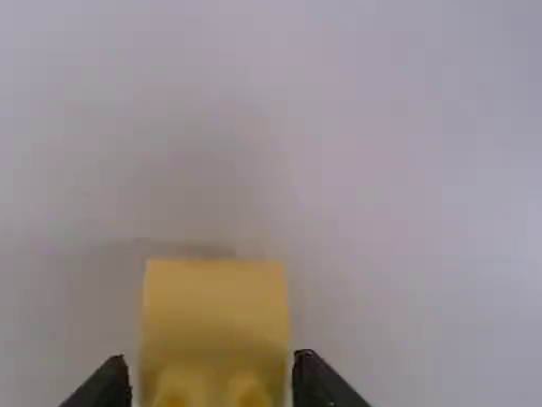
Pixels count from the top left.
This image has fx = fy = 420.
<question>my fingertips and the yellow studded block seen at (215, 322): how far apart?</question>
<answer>2.0 centimeters</answer>
